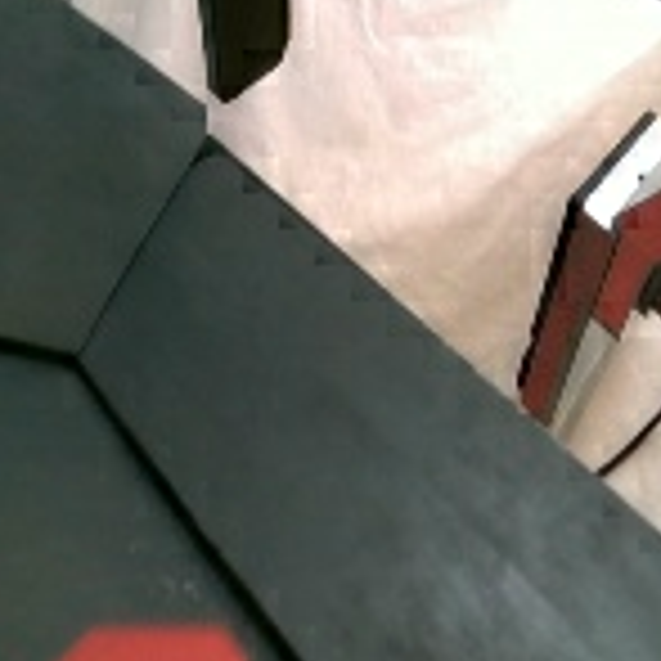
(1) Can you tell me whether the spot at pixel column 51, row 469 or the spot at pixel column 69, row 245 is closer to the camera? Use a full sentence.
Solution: Between the spot at pixel column 51, row 469 and the spot at pixel column 69, row 245, the one closer to the camera is the spot at pixel column 51, row 469.
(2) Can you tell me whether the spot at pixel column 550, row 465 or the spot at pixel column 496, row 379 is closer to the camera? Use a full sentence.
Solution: Between the spot at pixel column 550, row 465 and the spot at pixel column 496, row 379, the one closer to the camera is the spot at pixel column 550, row 465.
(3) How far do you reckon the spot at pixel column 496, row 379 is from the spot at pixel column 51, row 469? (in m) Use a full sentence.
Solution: The 3D distance between the spot at pixel column 496, row 379 and the spot at pixel column 51, row 469 comes to 0.343 m.
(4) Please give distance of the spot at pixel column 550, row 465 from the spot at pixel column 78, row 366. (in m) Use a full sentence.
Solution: The distance from the spot at pixel column 550, row 465 to the spot at pixel column 78, row 366 is 0.330 m.
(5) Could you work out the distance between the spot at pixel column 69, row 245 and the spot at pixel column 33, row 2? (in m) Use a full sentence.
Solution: Taking depth into account, the spot at pixel column 69, row 245 and the spot at pixel column 33, row 2 are 0.133 m apart.
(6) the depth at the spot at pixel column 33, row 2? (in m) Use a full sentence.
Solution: The range from the camera to the spot at pixel column 33, row 2 is 0.505 m.
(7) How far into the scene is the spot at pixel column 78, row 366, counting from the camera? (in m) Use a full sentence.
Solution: Measured from the camera, the spot at pixel column 78, row 366 is 0.506 m away.
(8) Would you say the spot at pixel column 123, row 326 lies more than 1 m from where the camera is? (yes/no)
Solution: no
